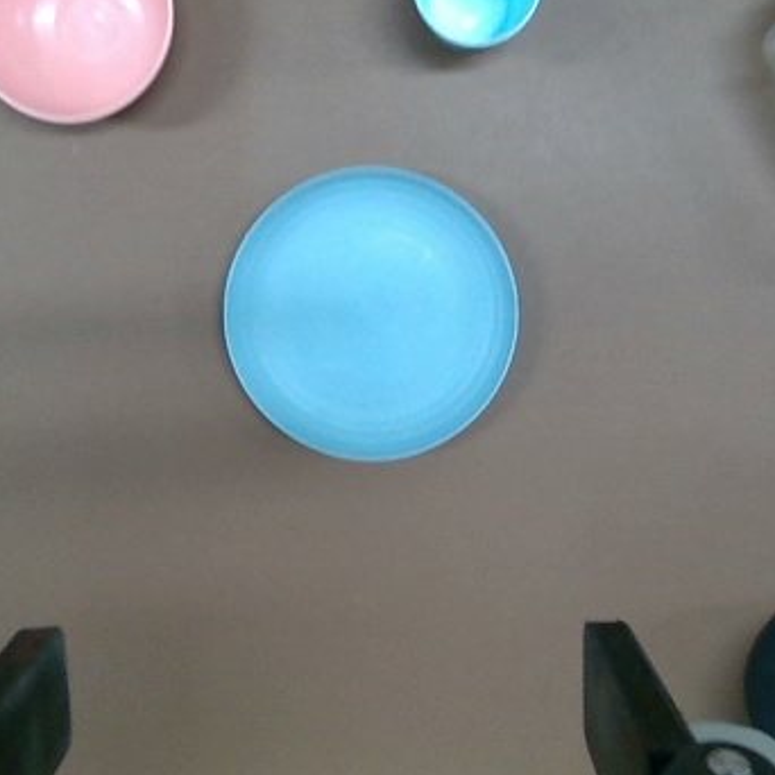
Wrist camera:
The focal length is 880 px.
The blue plate located at (372, 288) measures 8.0 inches across.
The distance separating the blue plate located at (372, 288) and the pink plate located at (66, 1) is roughly 11.2 inches.
